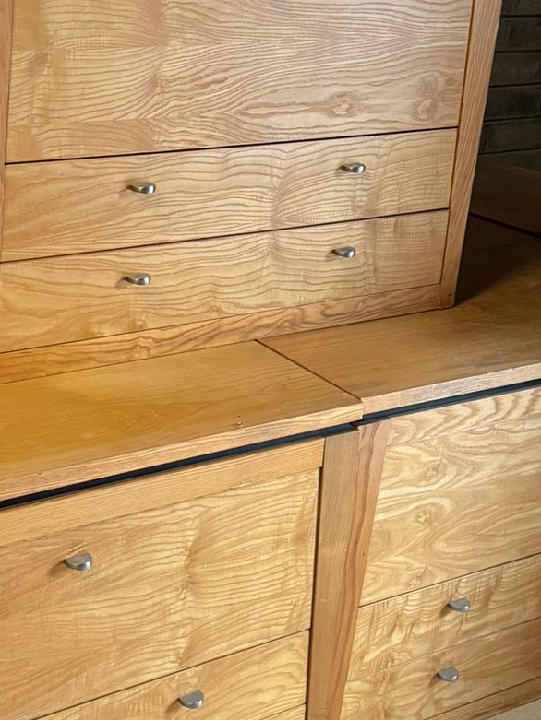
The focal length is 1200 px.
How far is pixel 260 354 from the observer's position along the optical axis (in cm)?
180

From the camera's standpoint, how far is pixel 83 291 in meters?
1.64

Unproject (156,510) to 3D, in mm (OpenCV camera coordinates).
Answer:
(-146, 191, 1525)

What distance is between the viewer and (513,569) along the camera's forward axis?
2.02 meters

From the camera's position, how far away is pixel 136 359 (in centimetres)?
173

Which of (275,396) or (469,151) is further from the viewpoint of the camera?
(469,151)

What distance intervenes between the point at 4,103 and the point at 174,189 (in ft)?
0.97

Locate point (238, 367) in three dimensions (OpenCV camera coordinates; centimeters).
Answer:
(-5, 1, 174)

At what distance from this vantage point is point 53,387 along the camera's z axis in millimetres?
1617

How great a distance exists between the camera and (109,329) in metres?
1.69

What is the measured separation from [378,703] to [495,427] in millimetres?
471

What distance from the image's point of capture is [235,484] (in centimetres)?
159

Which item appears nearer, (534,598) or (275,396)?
(275,396)

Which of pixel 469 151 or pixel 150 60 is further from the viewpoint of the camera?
pixel 469 151

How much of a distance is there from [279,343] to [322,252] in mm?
158

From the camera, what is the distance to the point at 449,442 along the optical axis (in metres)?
1.83

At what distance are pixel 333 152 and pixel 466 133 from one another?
27 centimetres

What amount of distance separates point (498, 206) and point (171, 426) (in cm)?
145

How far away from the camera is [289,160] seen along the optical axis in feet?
5.80

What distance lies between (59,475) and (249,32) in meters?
0.68

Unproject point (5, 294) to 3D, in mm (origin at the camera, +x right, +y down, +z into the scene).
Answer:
(-352, -87, 1565)
